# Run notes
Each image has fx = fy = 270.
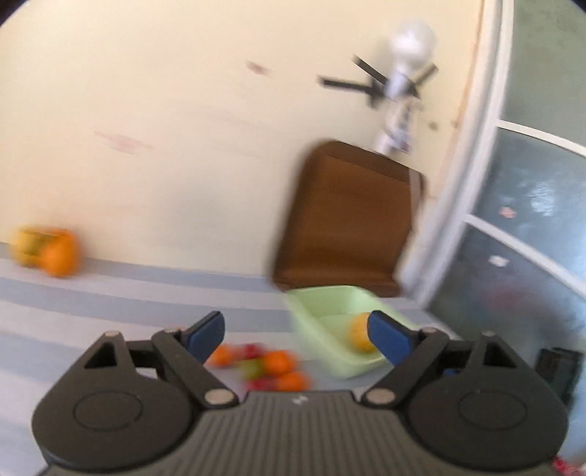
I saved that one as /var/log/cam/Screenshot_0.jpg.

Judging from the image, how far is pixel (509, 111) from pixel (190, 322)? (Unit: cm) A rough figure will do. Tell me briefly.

~86 centimetres

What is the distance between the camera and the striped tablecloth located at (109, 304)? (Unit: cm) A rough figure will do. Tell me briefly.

Maybe 33 centimetres.

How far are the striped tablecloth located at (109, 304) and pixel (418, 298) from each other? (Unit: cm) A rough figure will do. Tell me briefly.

~76 centimetres

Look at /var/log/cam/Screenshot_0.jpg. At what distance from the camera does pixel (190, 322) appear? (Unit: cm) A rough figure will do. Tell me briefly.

Somewhere near 37 centimetres.

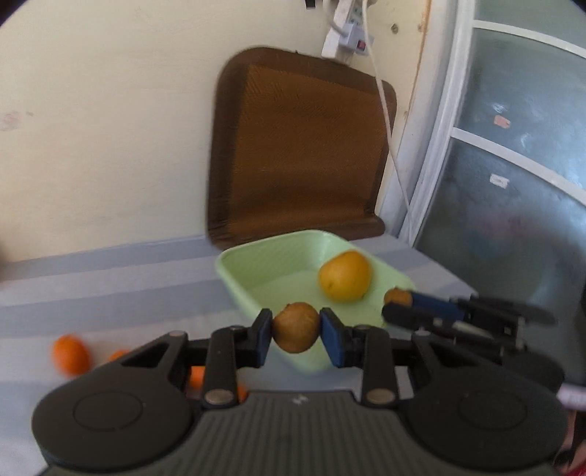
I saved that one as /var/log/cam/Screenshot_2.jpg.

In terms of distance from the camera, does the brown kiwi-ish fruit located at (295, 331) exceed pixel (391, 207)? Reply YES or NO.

NO.

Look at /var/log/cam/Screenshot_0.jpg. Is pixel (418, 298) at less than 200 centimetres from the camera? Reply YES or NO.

YES.

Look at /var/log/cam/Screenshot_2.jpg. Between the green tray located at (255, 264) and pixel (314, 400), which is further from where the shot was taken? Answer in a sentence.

I think the green tray located at (255, 264).

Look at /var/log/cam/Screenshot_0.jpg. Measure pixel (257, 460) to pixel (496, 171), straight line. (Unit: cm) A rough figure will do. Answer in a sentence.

I get 76 centimetres.

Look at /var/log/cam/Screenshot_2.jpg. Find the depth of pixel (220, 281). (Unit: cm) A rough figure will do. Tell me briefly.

Somewhere near 33 centimetres.

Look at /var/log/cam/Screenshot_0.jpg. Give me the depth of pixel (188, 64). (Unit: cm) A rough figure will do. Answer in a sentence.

I'd estimate 35 centimetres.

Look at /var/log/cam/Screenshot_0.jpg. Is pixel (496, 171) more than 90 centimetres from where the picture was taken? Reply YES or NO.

NO.

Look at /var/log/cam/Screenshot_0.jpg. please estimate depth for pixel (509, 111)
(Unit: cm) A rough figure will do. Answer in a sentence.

Pixel (509, 111) sits about 48 centimetres away.

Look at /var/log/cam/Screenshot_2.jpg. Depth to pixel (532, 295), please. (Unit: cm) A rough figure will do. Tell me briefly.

Approximately 39 centimetres.

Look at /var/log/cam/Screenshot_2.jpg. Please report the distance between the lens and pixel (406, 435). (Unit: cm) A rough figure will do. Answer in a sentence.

It's about 4 centimetres away.

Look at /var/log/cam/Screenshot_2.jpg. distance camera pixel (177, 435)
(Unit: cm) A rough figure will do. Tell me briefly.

Somewhere near 4 centimetres.

